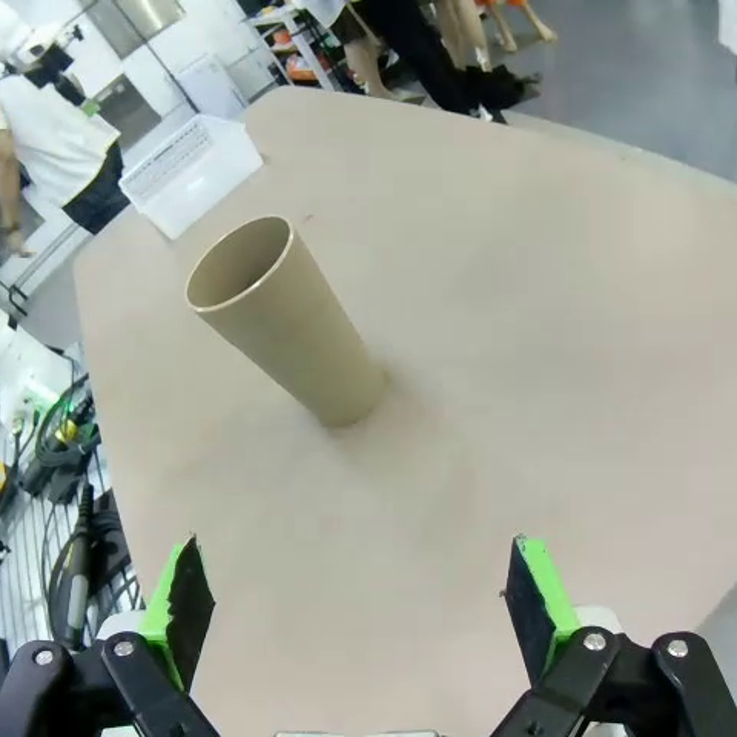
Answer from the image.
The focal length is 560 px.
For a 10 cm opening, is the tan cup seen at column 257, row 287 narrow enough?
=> Yes.
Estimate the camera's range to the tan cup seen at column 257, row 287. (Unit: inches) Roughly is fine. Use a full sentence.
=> The tan cup seen at column 257, row 287 appears at a camera distance of 13 in.
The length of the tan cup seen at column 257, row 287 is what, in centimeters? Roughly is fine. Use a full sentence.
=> Along its longest axis, the tan cup seen at column 257, row 287 measures 17 cm.
